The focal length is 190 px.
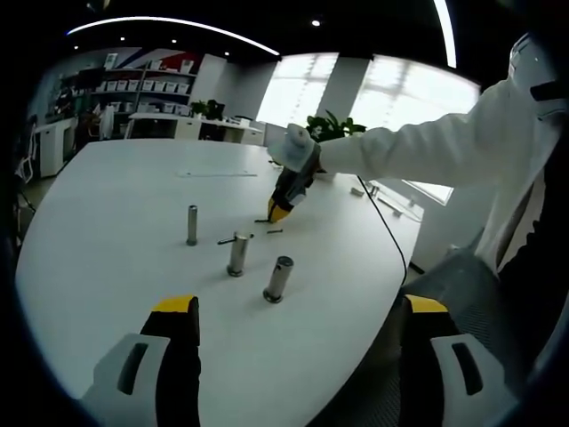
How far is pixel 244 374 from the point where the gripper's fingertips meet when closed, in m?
0.108

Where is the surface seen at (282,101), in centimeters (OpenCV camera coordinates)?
(-32.2, -243.8, 344.3)

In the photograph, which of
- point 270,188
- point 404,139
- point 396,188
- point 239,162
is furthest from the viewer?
point 396,188

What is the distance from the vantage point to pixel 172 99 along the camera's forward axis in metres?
3.301

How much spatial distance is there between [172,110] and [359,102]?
14.263 feet

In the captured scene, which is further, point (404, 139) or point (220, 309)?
point (404, 139)

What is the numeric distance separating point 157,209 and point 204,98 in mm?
5379

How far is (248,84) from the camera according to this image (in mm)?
4096

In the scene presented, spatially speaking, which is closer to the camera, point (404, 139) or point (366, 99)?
point (404, 139)

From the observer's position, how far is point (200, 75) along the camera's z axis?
3461 mm

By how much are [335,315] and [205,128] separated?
3.968 m

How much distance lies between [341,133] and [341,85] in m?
2.378

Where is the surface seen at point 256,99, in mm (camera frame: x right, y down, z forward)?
(-1016, -2926, 3936)

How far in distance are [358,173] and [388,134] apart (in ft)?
0.299

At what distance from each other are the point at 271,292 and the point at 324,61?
3.955 meters

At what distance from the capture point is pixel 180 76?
309.6 centimetres

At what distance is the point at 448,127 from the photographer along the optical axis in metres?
0.204

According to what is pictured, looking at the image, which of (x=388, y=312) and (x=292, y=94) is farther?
(x=292, y=94)

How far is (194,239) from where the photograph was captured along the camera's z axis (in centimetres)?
25.7

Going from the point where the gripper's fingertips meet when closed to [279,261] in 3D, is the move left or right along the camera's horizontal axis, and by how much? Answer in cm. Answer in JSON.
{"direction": "left", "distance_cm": 2.3}

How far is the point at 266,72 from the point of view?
3669 millimetres

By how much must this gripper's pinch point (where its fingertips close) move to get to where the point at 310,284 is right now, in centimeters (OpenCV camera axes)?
(1.7, 4.4, 16.2)

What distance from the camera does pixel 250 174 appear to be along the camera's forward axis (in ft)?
2.116

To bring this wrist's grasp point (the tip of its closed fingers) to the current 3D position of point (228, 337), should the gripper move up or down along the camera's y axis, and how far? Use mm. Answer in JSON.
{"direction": "down", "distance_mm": 68}

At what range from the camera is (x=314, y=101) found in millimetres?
2954

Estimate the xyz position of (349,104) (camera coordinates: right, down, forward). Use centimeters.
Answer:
(79.9, -172.4, 243.5)

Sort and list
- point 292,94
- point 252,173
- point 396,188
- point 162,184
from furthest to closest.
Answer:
point 292,94 > point 396,188 > point 252,173 > point 162,184
